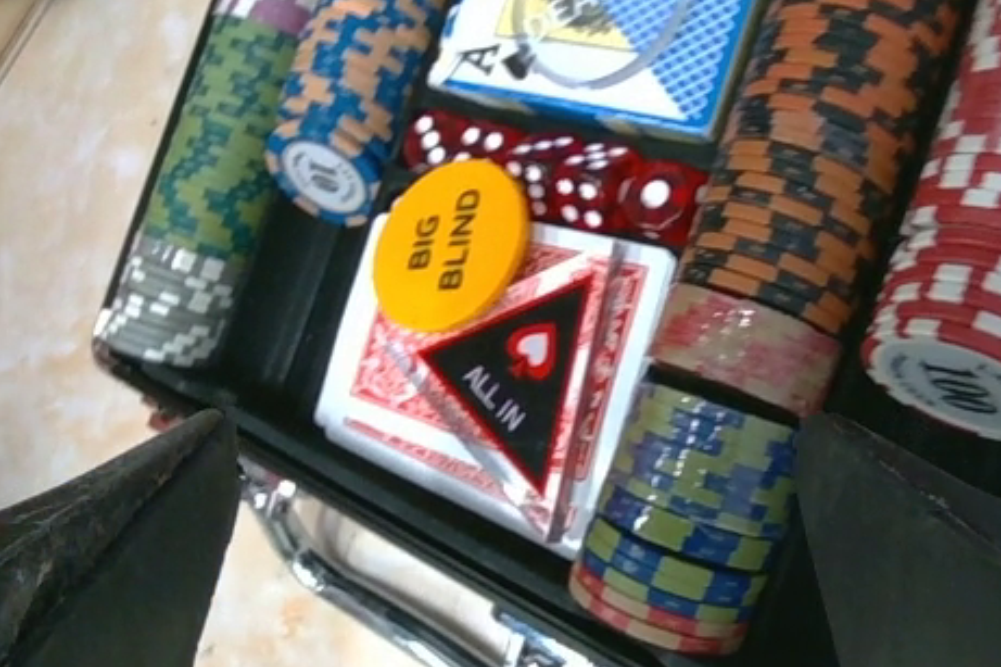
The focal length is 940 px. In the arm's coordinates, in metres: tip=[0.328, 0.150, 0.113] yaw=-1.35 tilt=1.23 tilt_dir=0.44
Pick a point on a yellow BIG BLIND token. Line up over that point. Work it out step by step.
Yellow BIG BLIND token: at (454, 237)
Where the gripper would land: (656, 463)
Error right in the picture ~ -0.058 m
Error up in the picture ~ 0.062 m
Picture right, in the arm's axes = (cos(yaw), sin(yaw)) = (cos(-1.35), sin(-1.35)) = (0.219, -0.976)
Picture up, in the arm's axes = (-sin(yaw), cos(yaw)) = (0.976, 0.219)
Move = error right * picture right + error up * picture up = -0.058 * (0.219, -0.976) + 0.062 * (0.976, 0.219) = (0.048, 0.070) m
Target = tip + move = (0.328, 0.150) + (0.048, 0.070) = (0.376, 0.220) m
Distance to move = sqrt(0.048**2 + 0.070**2) = 0.085 m
Lined up before moving (within 0.02 m)? 0.085 >= 0.02, so no
